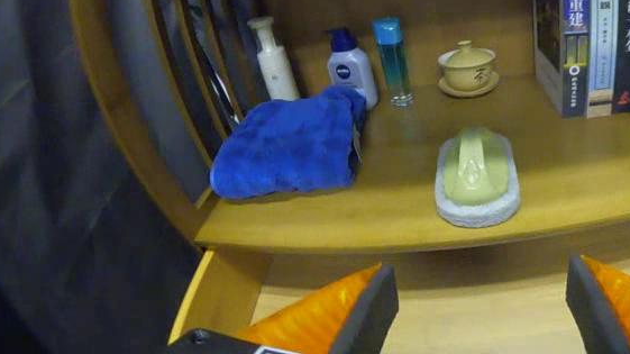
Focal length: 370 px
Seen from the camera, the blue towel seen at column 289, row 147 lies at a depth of 0.397 m.
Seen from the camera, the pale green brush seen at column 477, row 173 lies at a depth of 0.278 m.
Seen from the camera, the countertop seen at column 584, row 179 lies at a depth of 0.276 m.
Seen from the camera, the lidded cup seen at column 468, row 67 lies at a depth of 0.438 m.
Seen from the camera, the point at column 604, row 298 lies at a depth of 0.086 m.
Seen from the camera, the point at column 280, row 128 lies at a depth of 0.451 m.
